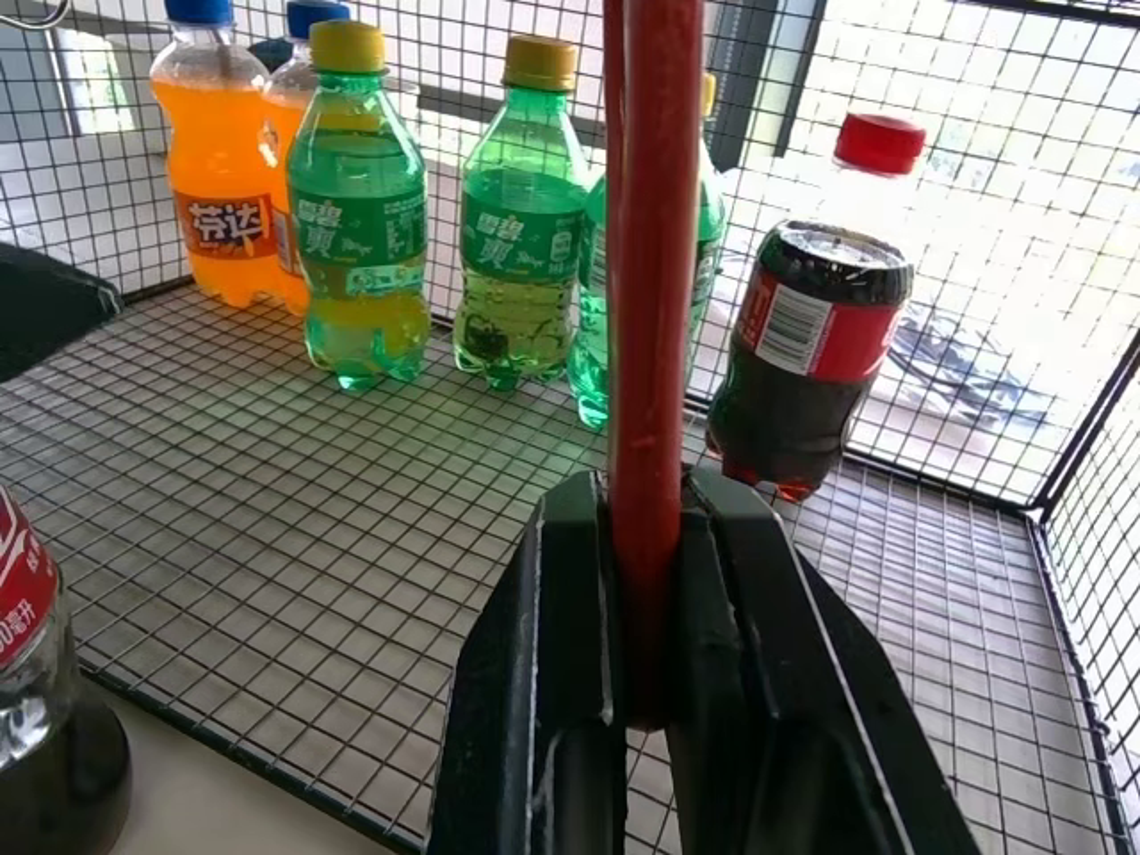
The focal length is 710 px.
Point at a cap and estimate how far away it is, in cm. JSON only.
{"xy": [877, 143], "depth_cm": 25.3}
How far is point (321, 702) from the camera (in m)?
0.211
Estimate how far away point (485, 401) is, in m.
0.369
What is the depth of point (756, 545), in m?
0.072
